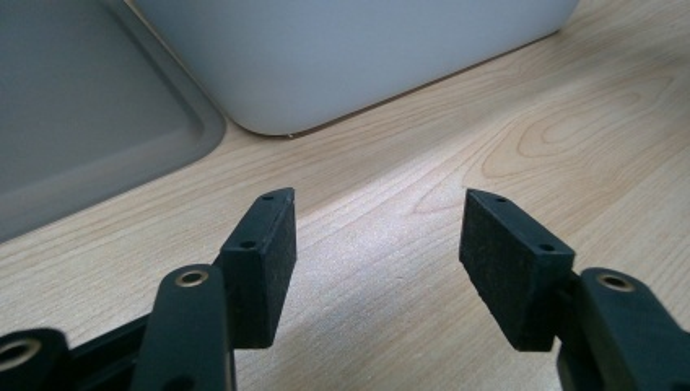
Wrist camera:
> how far the grey lid at (90, 123) from the point at (572, 100)
A) 14.1cm B) 19.7cm C) 27.7cm
C
> What depth does the camera see the point at (572, 100) at?
A) 22.6cm B) 67.0cm C) 115.2cm D) 38.9cm
A
> The grey lid at (90, 123) and the point at (480, 339): which of them is farther from the lens?
A) the point at (480, 339) B) the grey lid at (90, 123)
B
> Checking: how far is the point at (179, 295) from my camera right now?
A) 12.8cm B) 6.1cm C) 2.9cm D) 26.7cm
B
